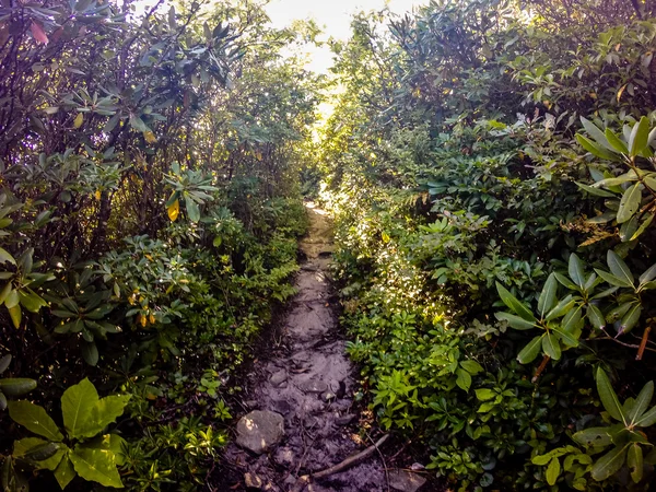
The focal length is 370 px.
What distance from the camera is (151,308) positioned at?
2377mm

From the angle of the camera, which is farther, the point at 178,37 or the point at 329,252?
the point at 329,252

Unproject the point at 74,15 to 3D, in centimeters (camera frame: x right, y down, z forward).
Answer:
(-127, -115, 183)

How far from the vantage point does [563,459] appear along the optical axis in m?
2.22

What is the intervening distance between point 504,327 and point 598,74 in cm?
214

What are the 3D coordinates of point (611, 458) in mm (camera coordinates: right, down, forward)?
(1219, 914, 1569)

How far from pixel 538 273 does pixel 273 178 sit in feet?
15.6

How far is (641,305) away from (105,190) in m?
2.97

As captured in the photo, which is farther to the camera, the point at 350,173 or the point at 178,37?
the point at 350,173

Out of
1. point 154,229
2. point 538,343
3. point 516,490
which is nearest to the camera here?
point 538,343

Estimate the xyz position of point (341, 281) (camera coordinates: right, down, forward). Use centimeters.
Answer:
(20, 52, 532)

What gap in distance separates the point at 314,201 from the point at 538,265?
24.2 ft

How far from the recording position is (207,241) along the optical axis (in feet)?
14.0

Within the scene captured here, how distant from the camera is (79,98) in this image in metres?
2.24

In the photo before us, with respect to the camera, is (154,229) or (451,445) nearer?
(451,445)

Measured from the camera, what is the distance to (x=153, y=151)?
2.90 m

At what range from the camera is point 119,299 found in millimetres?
2162

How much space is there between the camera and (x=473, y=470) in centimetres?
243

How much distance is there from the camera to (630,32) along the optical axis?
250cm

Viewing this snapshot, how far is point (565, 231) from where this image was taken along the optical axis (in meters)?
2.50

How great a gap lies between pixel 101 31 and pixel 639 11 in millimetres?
3858

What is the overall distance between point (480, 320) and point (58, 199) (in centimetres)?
294

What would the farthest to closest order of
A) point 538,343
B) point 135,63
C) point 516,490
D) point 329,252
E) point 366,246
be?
point 329,252
point 366,246
point 135,63
point 516,490
point 538,343
